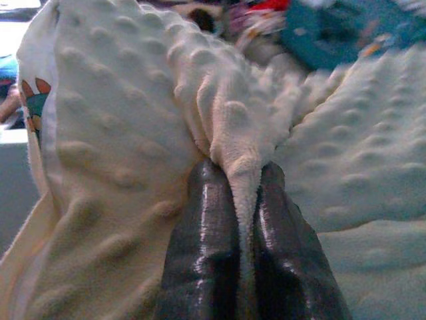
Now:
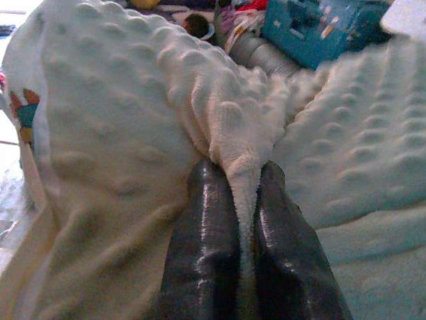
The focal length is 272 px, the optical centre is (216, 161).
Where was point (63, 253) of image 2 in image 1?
moved
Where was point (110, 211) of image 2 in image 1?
moved
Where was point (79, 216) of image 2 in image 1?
moved
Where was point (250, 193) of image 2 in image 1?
moved
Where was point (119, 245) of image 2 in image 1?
moved
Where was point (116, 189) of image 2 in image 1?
moved
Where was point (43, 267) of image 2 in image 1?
moved
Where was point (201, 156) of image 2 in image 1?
moved
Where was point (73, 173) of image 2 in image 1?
moved
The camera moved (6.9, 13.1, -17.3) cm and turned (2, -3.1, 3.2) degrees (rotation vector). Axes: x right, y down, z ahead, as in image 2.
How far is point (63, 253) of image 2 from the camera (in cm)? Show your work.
Same point in image 1: it moved, so can't triangulate
Depth ~ 7.2 cm
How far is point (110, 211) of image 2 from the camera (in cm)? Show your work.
Same point in image 1: it moved, so can't triangulate
Depth ~ 8.5 cm
